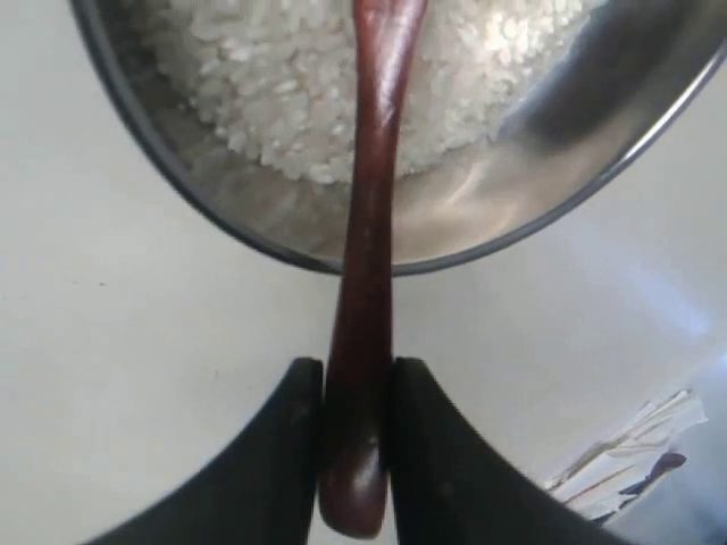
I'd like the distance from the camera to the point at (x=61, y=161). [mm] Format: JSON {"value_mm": 147}
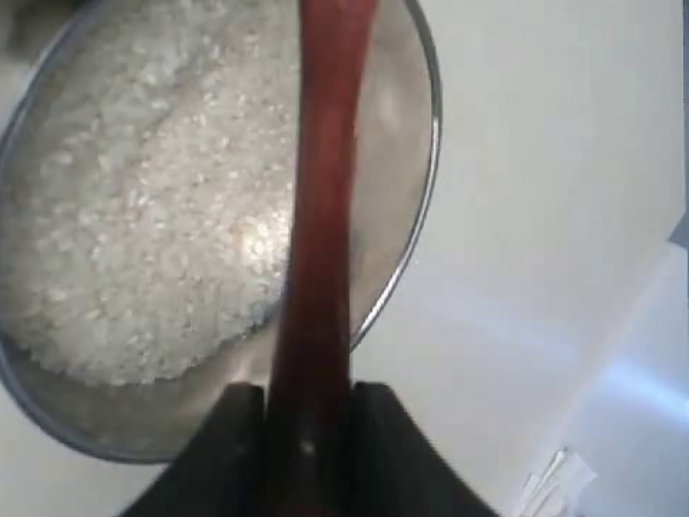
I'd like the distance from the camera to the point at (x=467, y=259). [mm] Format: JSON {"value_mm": 397}
